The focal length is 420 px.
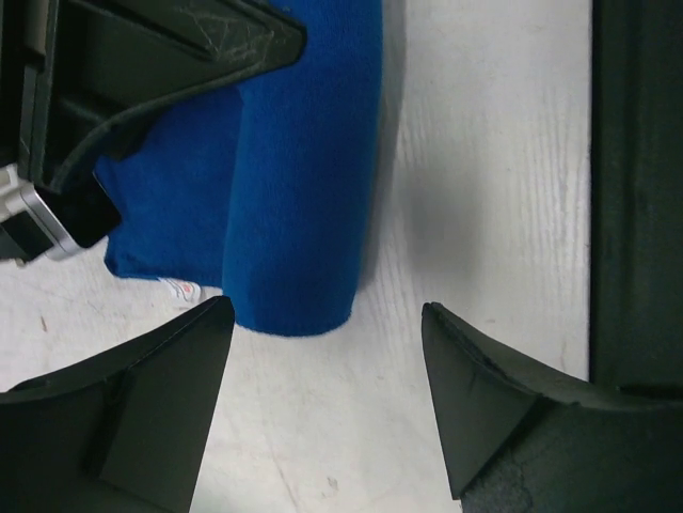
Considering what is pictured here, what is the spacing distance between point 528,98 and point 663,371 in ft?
0.430

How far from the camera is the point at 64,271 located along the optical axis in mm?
274

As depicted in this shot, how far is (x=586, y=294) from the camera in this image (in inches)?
7.17

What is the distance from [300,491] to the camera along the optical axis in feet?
0.862

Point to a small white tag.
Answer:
(176, 286)

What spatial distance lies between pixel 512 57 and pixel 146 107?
0.146m

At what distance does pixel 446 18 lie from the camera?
0.560ft

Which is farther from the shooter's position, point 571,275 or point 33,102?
point 571,275

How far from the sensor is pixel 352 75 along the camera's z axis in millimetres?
158

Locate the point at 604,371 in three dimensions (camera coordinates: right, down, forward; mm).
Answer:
(120, 50, 188)

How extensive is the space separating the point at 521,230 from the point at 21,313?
33.3cm

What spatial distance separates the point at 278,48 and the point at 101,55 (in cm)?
6.4

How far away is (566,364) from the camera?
7.59 inches

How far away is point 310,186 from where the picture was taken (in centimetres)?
16.2

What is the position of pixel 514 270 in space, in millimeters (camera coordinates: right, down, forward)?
(79, 4, 189)

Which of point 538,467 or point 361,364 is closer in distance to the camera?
point 538,467

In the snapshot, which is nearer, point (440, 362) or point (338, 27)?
point (440, 362)

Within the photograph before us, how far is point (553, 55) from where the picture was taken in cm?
16.3
